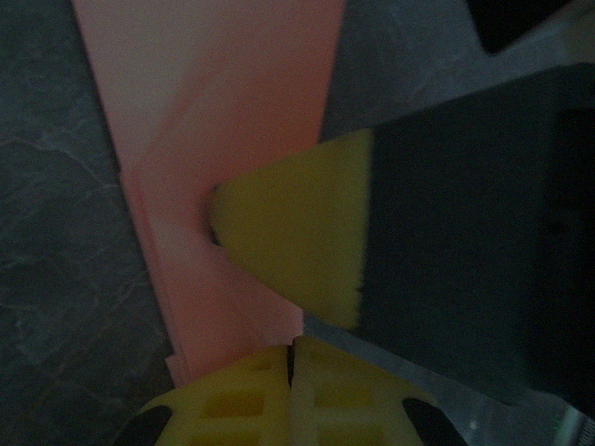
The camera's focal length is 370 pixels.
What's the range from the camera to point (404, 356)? 6.2 cm
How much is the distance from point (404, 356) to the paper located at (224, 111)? 6.9 cm
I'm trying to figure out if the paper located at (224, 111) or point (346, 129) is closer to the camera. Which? the paper located at (224, 111)
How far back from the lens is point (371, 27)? 13.4 cm
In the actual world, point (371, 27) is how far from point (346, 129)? 4.4 cm
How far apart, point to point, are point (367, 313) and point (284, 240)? 2.0 cm
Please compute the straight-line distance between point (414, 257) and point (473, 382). 2.5 cm
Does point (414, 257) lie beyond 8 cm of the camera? no
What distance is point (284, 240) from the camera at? 6.8 cm
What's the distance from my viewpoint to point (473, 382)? 6.3 cm
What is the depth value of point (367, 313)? 6.2 cm
